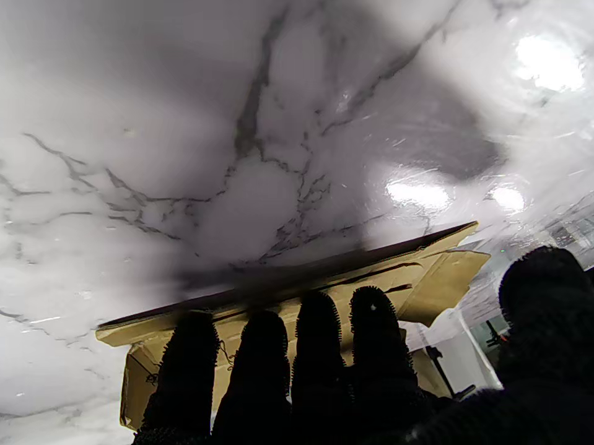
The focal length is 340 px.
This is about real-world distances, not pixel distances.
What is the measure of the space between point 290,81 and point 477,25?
0.044 metres

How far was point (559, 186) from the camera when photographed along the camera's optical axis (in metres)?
0.177

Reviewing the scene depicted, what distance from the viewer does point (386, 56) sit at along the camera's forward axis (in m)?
0.072

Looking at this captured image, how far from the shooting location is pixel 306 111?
0.252 ft

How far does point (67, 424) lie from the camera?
0.232m

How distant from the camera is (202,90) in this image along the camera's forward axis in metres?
0.065

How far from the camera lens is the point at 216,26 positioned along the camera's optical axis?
0.056 meters

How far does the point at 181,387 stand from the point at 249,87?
0.271 feet

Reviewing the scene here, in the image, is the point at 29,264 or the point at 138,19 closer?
the point at 138,19

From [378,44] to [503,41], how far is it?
35 millimetres

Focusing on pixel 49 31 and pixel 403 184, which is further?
pixel 403 184

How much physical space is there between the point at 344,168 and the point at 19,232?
81 millimetres

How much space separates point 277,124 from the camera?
7.7 cm

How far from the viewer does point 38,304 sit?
0.104 meters

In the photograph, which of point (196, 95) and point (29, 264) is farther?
point (29, 264)

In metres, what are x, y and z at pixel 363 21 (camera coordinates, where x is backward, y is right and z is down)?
(-0.063, 0.013, -0.038)

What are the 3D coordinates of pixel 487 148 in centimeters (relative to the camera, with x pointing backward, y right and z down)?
(-11.8, 6.8, -2.6)

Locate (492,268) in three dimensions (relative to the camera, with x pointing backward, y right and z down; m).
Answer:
(-0.291, 0.174, 0.041)

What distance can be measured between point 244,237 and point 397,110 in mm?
60

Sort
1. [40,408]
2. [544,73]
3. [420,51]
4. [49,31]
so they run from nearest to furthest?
[49,31], [420,51], [544,73], [40,408]

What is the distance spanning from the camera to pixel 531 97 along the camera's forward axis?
0.101 meters

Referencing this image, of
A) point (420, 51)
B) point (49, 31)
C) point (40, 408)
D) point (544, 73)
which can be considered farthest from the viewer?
point (40, 408)

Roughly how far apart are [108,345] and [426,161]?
0.137 metres
